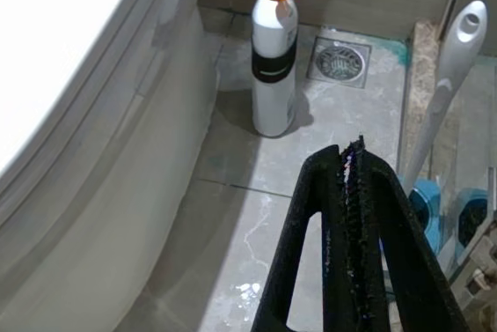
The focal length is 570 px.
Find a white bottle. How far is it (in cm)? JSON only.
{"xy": [275, 11], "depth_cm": 69.9}
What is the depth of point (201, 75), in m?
0.835
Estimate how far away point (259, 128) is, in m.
0.893
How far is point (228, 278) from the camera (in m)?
0.778
